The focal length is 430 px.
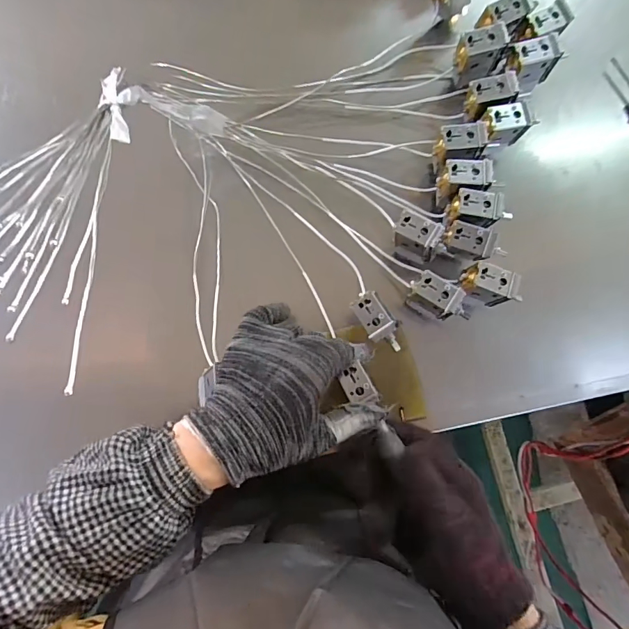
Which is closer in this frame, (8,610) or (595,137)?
(8,610)

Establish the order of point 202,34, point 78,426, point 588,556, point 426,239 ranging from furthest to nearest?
point 588,556 > point 202,34 > point 78,426 > point 426,239

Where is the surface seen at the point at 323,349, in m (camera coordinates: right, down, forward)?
(0.007, 0.026, 0.320)

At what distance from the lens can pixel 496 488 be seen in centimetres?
106.0

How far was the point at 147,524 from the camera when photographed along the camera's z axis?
0.877 feet

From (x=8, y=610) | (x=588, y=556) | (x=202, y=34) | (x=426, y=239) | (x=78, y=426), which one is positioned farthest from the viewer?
(x=588, y=556)

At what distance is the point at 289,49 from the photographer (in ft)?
1.583

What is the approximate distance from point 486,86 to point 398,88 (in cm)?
9.3

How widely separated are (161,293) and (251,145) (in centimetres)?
18.3

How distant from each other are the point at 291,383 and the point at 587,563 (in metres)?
1.274

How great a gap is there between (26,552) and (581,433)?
2.096 ft

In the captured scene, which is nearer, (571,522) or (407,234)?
(407,234)

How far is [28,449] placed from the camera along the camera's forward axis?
424 millimetres

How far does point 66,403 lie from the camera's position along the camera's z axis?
43.0 cm

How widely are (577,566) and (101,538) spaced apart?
134.9cm

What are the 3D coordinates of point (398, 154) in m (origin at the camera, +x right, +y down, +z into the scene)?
(0.085, -0.163, 0.441)

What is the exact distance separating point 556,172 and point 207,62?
43.2 cm

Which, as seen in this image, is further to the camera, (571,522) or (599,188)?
(571,522)

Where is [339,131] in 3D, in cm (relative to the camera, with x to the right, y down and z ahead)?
(2.6, -18.5, 43.9)

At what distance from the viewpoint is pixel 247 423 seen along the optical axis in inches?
11.56

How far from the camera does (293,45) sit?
482 millimetres

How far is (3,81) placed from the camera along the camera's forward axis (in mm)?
450

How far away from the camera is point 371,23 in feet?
1.521
